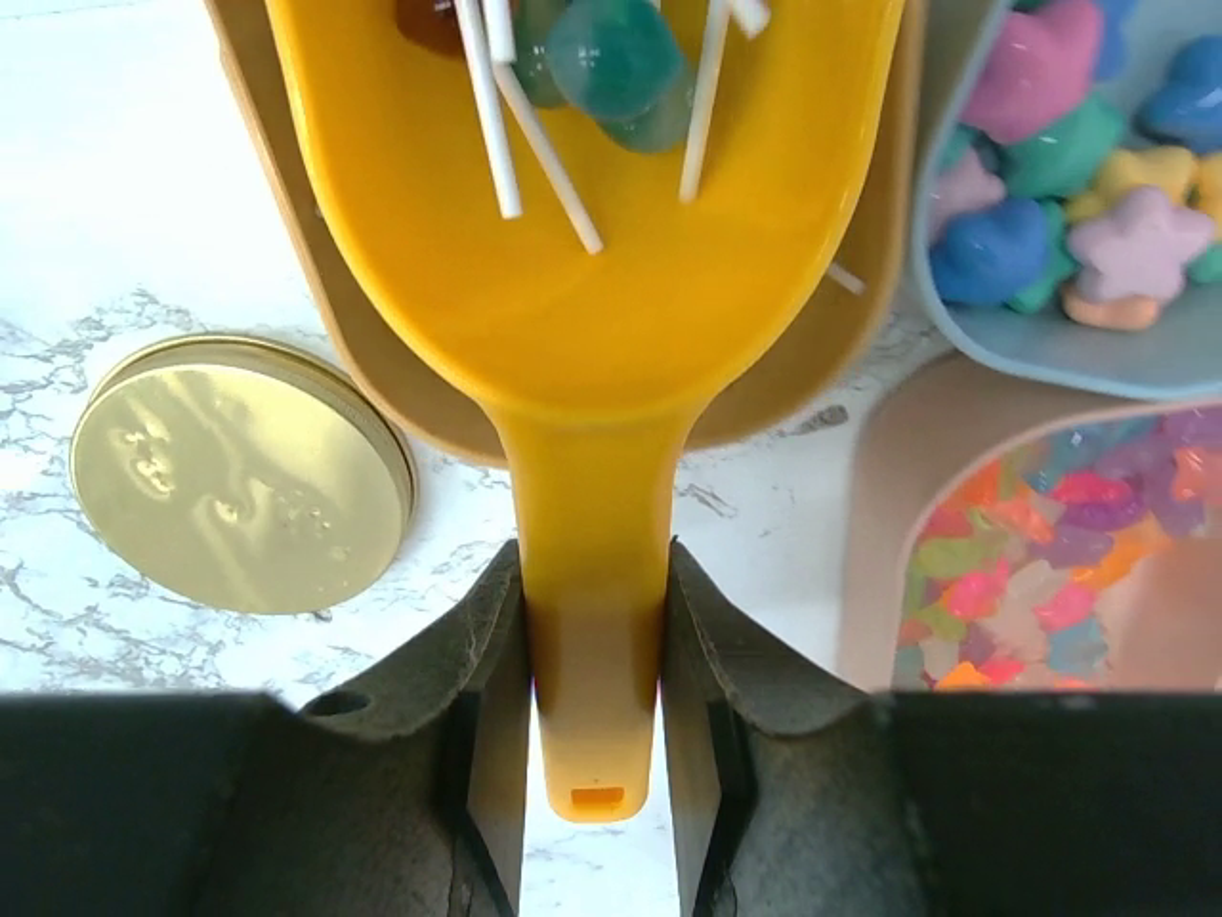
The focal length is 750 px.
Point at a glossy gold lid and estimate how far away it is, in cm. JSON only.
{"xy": [239, 474], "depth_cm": 18.8}
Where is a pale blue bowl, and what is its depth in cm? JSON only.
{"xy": [1041, 360], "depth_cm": 14.8}
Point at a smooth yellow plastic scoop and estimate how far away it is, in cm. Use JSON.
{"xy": [611, 325], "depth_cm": 10.1}
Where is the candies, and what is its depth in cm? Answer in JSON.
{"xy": [1079, 191], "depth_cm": 15.4}
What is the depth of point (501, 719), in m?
0.08
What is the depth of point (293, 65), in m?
0.08
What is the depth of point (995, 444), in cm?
15.6
